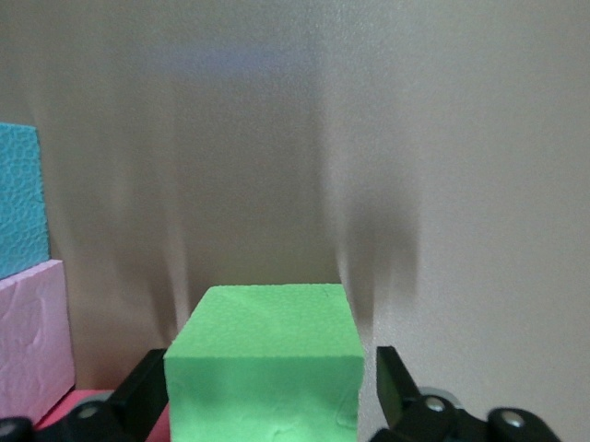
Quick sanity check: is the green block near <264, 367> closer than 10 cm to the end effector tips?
yep
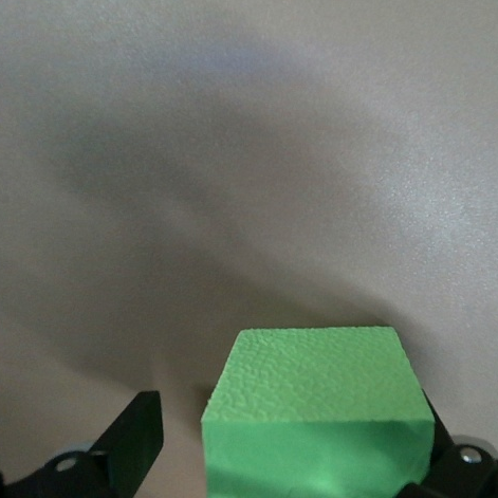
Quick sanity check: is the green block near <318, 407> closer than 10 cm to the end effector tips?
yep
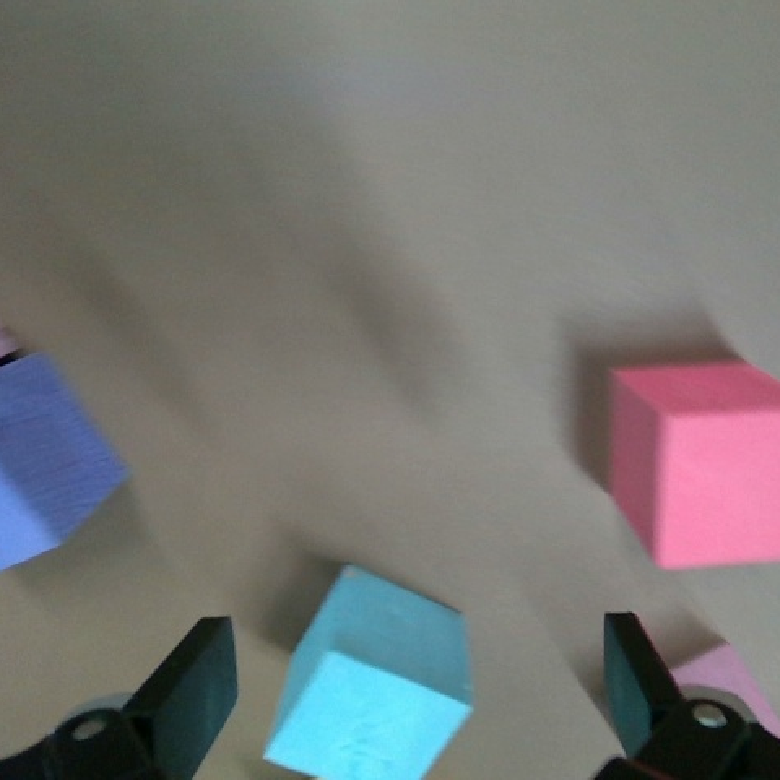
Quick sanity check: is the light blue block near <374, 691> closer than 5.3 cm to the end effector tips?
nope
